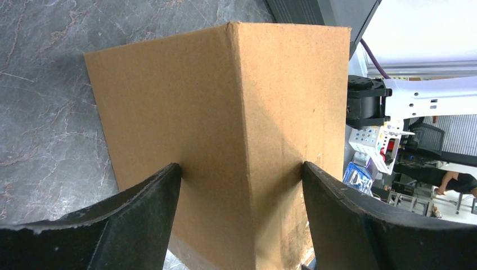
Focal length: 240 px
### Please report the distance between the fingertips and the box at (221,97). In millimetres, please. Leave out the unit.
59

